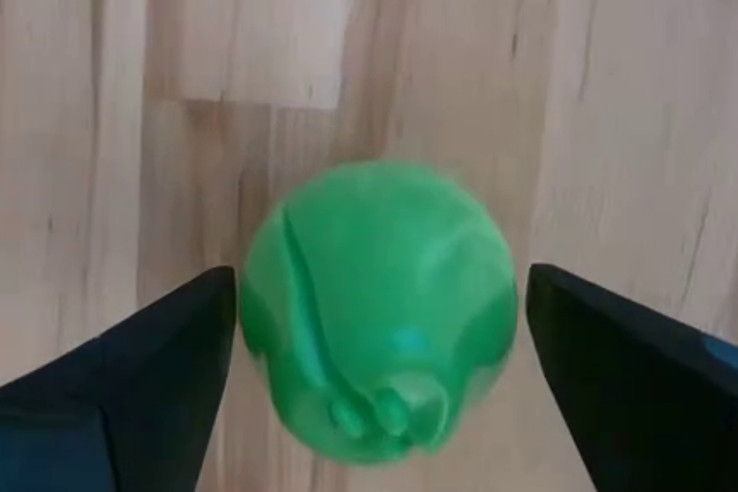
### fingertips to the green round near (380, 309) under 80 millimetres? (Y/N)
Y

